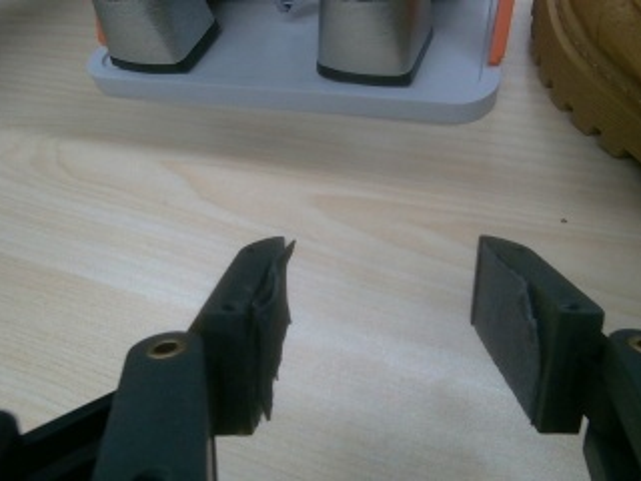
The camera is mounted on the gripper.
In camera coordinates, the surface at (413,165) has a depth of 196 millimeters.
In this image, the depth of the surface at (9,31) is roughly 331 millimeters.
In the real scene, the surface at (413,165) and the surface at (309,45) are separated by 101 millimeters, point to point.
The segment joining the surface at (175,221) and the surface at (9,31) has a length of 255 millimeters.
